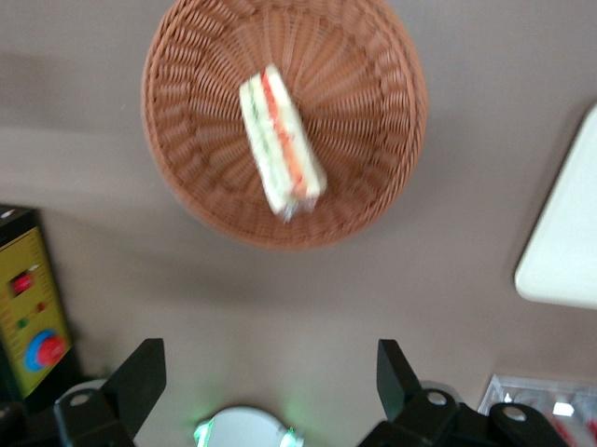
front-most of the spot at 359,392, the basket seen at 373,178 = basket seen at 373,178
depth of the sandwich seen at 281,140 (cm) = 34.9
the spot at 196,77 depth value (cm) = 40.3
line length the tray seen at 564,242 to the basket seen at 373,178 (cm) = 26.9
the tray seen at 564,242 range from camera (cm) = 46.1
camera range to the yellow control box seen at 33,318 (cm) = 50.9
